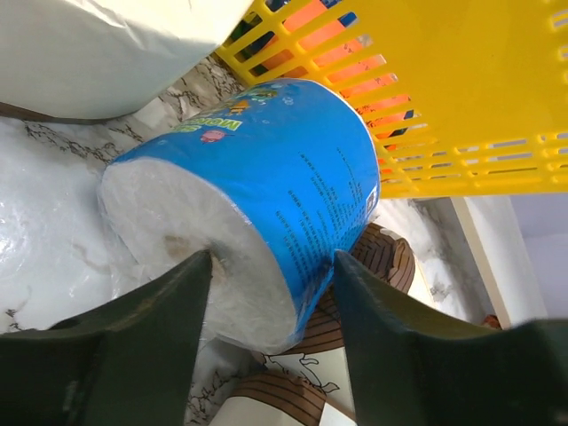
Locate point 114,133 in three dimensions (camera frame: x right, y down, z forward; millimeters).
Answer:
(-98, -47, 196)

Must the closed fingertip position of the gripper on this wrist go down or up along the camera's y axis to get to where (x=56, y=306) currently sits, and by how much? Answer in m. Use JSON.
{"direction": "down", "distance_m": 0.024}

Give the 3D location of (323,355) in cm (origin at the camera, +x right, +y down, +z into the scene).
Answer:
(1.8, 6.7, 16.9)

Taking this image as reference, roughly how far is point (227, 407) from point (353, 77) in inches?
8.18

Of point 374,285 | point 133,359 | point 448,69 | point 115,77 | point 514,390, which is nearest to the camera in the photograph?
point 514,390

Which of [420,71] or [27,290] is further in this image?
[420,71]

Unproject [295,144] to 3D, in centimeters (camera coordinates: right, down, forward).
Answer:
(0.4, -3.0, 14.5)

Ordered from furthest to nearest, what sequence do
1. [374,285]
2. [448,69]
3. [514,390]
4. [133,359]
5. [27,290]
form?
1. [448,69]
2. [27,290]
3. [374,285]
4. [133,359]
5. [514,390]

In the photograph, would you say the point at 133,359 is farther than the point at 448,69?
No

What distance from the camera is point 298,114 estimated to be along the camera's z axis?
15.8cm

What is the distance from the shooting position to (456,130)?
23.0cm

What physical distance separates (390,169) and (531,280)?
0.502 meters

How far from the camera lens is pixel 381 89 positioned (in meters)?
0.221

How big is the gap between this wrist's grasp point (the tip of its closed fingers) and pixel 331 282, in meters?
0.043

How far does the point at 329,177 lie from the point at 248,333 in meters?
0.078

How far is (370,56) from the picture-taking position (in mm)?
202

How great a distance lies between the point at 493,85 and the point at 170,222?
0.608 ft

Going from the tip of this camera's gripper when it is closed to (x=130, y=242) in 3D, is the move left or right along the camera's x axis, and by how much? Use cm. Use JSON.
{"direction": "left", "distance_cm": 7.1}

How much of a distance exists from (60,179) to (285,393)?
0.505 feet

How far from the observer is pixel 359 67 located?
0.216 m

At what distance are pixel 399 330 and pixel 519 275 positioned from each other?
24.37 inches

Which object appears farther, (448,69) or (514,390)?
(448,69)

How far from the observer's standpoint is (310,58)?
0.713 ft

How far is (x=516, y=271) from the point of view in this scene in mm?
555

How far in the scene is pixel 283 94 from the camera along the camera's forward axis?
0.168 metres

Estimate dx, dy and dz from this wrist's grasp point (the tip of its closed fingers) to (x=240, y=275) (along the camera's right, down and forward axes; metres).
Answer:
(-0.012, 0.004, -0.014)

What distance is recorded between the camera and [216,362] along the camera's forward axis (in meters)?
0.222
